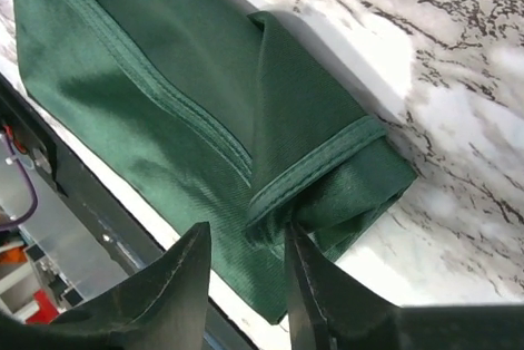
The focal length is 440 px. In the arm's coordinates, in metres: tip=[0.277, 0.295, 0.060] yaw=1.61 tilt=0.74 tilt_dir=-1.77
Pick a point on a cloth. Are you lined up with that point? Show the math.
Cloth: at (193, 94)
Where the gripper would land, going straight down: (252, 227)
Offset right in the image ≈ -0.062 m
Offset up in the image ≈ 0.015 m
Image right, in the arm's axes = (cos(yaw), sin(yaw)) = (cos(1.61), sin(1.61)) = (-0.039, 0.999)
Image up, in the arm's axes = (-sin(yaw), cos(yaw)) = (-0.999, -0.039)
Move = offset right · image right + offset up · image up = -0.062 · (-0.039, 0.999) + 0.015 · (-0.999, -0.039) = (-0.013, -0.063) m
Goal = tip + move = (0.277, 0.295) + (-0.013, -0.063) = (0.264, 0.232) m
Distance to move = √((-0.013)² + (-0.063)²) = 0.064 m
Lined up (within 0.02 m)? 0.064 ≥ 0.02, so no
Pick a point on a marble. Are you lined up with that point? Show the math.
Marble: at (463, 19)
Where the gripper would land, going straight down: (252, 227)
Offset right in the image ≈ 0.038 m
Offset up in the image ≈ 0.071 m
Image right, in the arm's axes = (cos(yaw), sin(yaw)) = (cos(1.61), sin(1.61)) = (-0.039, 0.999)
Image up, in the arm's axes = (-sin(yaw), cos(yaw)) = (-0.999, -0.039)
Move = offset right · image right + offset up · image up = 0.038 · (-0.039, 0.999) + 0.071 · (-0.999, -0.039) = (-0.072, 0.035) m
Goal = tip + move = (0.277, 0.295) + (-0.072, 0.035) = (0.205, 0.330) m
Distance to move = √((-0.072)² + 0.035²) = 0.080 m
Lined up (within 0.02 m)? 0.080 ≥ 0.02, so no
